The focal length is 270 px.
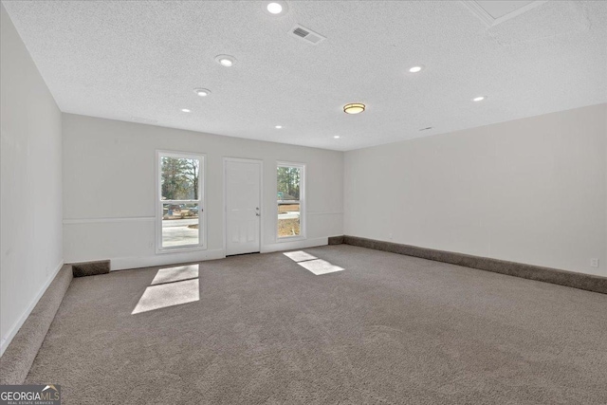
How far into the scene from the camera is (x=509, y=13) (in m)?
1.98

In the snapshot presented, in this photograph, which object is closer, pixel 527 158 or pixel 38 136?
pixel 38 136

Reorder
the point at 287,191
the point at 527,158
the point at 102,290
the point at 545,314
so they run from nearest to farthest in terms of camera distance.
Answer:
1. the point at 545,314
2. the point at 102,290
3. the point at 527,158
4. the point at 287,191

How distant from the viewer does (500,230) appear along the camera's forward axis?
477 centimetres

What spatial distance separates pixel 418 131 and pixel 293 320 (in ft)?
14.5

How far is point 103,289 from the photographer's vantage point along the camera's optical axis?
3713mm

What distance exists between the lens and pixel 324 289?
375cm

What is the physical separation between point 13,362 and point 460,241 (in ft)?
19.9

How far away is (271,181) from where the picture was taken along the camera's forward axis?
6.50 metres

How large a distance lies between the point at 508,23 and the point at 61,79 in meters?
4.40

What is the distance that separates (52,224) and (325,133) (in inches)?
180

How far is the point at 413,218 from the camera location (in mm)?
6113

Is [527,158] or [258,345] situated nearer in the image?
[258,345]

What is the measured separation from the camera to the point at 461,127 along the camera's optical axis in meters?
5.13

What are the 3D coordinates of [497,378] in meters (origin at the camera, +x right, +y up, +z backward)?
(1.34, -1.22, -1.90)

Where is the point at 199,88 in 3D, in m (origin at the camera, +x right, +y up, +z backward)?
(-1.26, 1.38, -3.33)

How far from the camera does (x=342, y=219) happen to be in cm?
786

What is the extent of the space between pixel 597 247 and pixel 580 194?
75 centimetres

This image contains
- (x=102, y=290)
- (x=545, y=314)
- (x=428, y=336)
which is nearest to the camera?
(x=428, y=336)

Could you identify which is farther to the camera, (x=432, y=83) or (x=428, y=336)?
(x=432, y=83)

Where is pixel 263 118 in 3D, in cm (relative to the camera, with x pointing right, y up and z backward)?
(-67, 139, -454)

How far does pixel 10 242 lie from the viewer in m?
2.11

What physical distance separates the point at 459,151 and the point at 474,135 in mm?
377
